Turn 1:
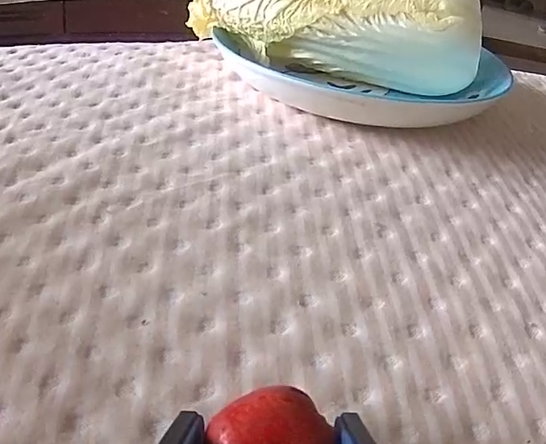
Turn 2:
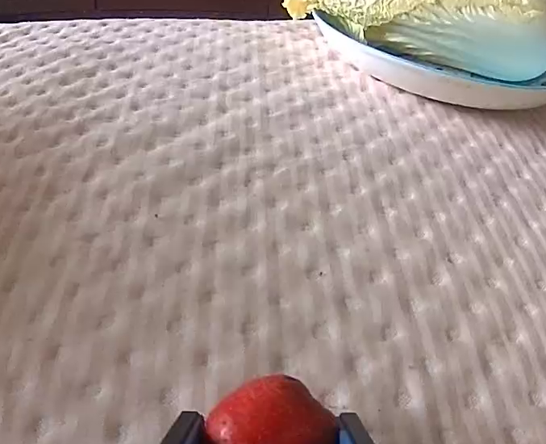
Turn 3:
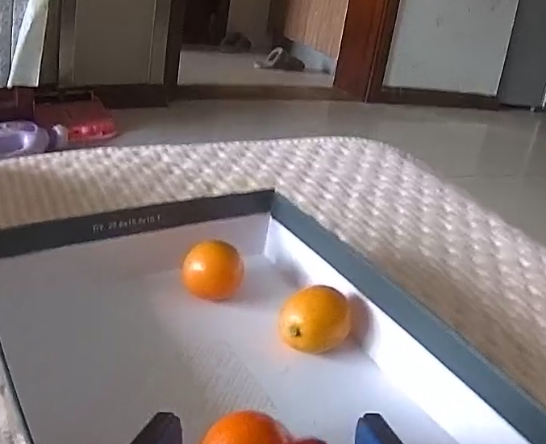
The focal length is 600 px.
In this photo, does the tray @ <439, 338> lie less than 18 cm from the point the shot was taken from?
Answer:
no
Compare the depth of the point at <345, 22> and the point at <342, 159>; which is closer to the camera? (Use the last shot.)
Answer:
The point at <342, 159> sits closer.
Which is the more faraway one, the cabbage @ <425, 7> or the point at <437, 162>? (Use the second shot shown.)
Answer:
That would be the cabbage @ <425, 7>.
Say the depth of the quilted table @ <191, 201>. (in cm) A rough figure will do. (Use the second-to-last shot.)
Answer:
Roughly 26 cm from the viewpoint.
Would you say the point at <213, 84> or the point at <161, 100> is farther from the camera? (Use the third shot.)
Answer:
That's the point at <213, 84>.
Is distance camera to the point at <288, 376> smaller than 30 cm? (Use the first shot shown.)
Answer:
yes
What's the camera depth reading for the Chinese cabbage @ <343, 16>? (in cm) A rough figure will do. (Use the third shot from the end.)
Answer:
Approximately 35 cm.
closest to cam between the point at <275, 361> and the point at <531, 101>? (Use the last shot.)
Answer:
It's the point at <275, 361>.
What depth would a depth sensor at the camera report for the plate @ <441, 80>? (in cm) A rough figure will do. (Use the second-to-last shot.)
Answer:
About 34 cm.
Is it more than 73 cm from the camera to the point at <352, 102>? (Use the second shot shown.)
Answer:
no
